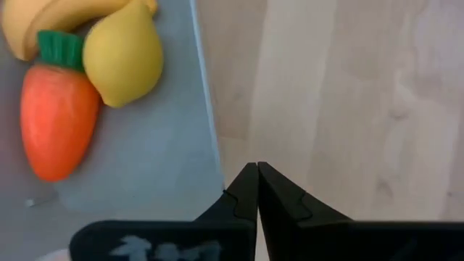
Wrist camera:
Can you estimate how long the carrot at pixel 60,98 is? No need to be exact. Tell me briefly.
Measured along its longest side, the carrot at pixel 60,98 is about 9 centimetres.

